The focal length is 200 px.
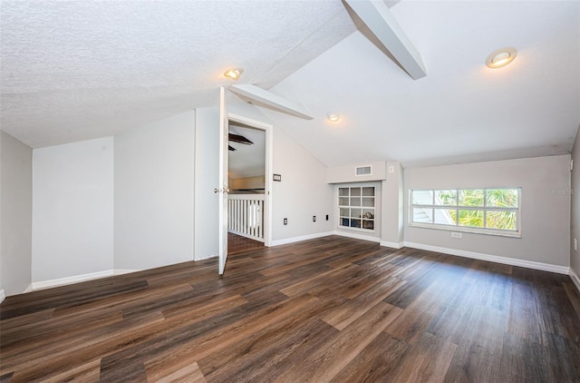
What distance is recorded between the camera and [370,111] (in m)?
2.67

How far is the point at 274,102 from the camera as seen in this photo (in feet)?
9.19

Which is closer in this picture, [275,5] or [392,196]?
[275,5]

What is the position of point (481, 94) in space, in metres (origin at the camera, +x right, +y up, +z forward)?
(1.89, 0.95, 2.00)

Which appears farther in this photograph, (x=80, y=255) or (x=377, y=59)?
(x=80, y=255)

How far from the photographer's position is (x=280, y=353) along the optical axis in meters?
1.17

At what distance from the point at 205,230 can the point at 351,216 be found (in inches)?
121

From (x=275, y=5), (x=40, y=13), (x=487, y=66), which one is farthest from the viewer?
(x=487, y=66)

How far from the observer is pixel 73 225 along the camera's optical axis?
99.7 inches

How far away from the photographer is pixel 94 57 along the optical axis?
1.20 m

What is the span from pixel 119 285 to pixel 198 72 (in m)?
2.15

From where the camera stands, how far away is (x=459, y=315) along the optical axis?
1575 mm

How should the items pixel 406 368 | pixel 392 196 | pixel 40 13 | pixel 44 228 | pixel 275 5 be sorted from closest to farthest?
pixel 40 13
pixel 406 368
pixel 275 5
pixel 44 228
pixel 392 196

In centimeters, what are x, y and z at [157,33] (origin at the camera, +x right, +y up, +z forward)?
(-78, 93, 119)

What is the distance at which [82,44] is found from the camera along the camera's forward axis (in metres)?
1.08

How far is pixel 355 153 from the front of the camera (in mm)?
3732

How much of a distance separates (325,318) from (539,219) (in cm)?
316

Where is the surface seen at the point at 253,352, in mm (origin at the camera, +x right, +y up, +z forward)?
(-212, -928, 1169)

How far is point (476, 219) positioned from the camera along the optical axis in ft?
10.2

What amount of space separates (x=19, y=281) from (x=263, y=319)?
8.35ft

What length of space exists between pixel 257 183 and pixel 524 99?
527 cm

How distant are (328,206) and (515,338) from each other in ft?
11.2

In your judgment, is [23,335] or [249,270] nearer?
[23,335]
